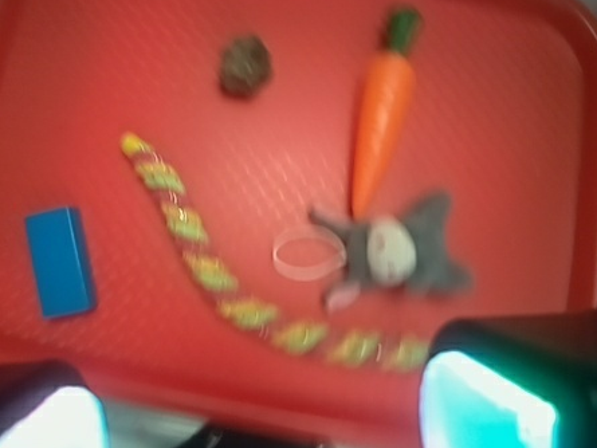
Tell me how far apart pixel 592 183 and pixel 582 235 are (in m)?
0.034

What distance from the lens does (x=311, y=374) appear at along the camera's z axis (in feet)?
0.863

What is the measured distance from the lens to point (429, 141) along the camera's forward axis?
0.287 m

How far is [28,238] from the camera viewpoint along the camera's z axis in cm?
25.1

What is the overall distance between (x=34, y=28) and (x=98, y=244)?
15.1cm

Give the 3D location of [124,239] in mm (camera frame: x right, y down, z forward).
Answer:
(-106, 9, 263)

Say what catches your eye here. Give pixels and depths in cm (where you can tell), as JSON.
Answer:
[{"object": "red tray", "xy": [89, 22], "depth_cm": 27.7}, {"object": "rock", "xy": [244, 65], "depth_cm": 27.1}, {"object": "grey plush mouse", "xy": [395, 250], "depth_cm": 26.1}, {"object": "blue block", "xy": [59, 260], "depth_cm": 24.9}, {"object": "braided rope toy", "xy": [250, 314]}, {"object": "toy carrot", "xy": [380, 113], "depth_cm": 27.2}]

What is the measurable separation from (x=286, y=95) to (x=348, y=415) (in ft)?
0.656

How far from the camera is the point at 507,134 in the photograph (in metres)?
0.293

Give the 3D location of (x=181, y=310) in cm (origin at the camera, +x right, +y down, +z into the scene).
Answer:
(-7.0, 5.2, 26.1)

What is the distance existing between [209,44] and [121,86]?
63 mm

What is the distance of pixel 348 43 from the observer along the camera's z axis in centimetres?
29.1

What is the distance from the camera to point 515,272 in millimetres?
282

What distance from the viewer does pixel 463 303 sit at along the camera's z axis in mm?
275

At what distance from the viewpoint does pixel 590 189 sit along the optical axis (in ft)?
0.936
